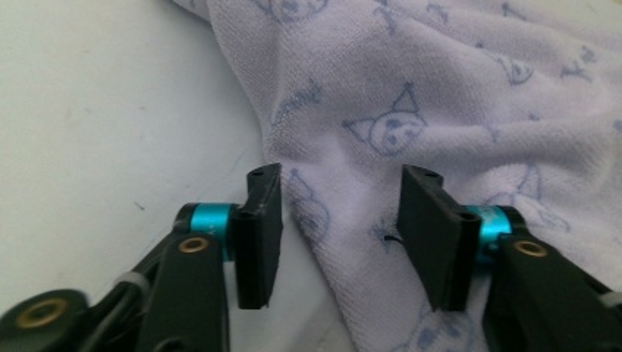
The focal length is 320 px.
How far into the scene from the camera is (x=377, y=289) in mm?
82

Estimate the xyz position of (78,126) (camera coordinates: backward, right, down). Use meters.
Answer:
(-0.115, -0.085, -0.018)

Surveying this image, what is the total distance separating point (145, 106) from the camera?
0.403ft

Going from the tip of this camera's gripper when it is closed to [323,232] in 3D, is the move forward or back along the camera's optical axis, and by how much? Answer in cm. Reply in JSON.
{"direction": "back", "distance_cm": 2.6}

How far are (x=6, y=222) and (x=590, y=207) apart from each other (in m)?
0.184

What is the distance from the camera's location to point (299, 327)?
0.096 m

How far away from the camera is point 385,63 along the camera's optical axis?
3.92 inches

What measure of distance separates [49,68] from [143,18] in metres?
0.044

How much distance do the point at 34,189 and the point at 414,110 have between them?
0.420 ft

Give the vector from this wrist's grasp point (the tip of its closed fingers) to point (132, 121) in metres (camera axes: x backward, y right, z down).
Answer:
(-0.006, -0.077, -0.028)

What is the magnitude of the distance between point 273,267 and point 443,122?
7.4 cm

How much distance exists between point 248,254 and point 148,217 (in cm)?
5.3

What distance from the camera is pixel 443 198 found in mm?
76

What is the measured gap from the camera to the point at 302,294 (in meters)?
0.100

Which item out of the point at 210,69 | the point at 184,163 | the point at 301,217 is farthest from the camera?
the point at 210,69

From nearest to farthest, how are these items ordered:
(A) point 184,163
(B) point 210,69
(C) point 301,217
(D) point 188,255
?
(D) point 188,255 → (C) point 301,217 → (A) point 184,163 → (B) point 210,69

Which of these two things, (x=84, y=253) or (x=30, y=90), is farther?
(x=30, y=90)

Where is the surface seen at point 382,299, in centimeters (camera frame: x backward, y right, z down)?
(-8.1, 1.8, 3.2)

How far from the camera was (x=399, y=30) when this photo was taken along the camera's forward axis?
10.0 cm

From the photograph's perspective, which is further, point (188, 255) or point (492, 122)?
point (492, 122)

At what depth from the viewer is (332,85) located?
9.6 cm

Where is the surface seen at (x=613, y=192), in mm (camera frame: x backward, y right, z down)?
(-107, 102, 6)

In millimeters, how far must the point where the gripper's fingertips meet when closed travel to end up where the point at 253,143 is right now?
38

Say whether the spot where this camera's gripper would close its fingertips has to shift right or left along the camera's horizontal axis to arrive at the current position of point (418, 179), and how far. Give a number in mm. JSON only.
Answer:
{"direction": "right", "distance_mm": 19}

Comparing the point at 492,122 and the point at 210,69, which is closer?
the point at 492,122

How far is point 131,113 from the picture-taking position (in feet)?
0.396
